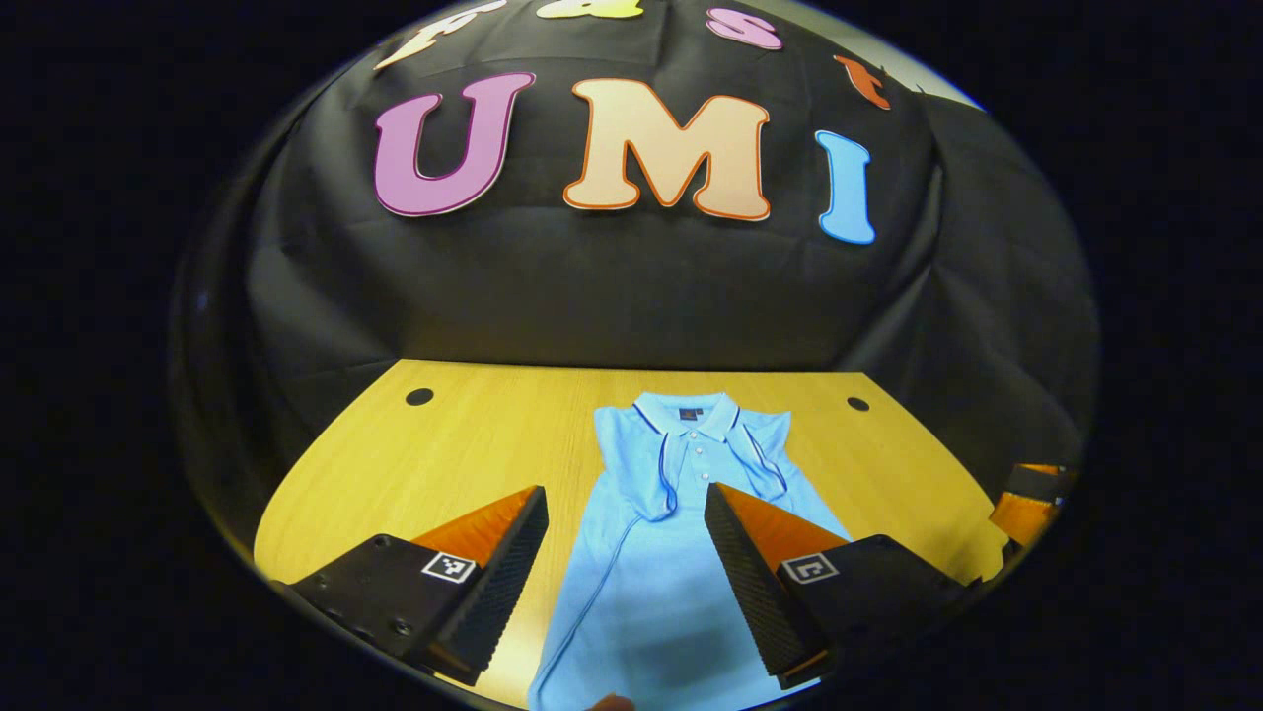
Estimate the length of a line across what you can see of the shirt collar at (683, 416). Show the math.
Real span ~ 14.2 cm
Opposite edges: (641, 416), (736, 417)
Span in pixels = sqrt((736 - 641)**2 + (417 - 416)**2) = 95 px
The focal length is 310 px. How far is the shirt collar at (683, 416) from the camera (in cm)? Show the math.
Depth = focal length * real span / span in pixels = 310 * 14.2 / 95 = 46.3 cm
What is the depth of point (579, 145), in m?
0.360
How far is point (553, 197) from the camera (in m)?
0.399
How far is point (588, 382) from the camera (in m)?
0.542
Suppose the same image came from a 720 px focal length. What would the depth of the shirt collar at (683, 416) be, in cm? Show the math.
Depth = focal length * real span / span in pixels = 720 * 14.2 / 95 = 107.6 cm
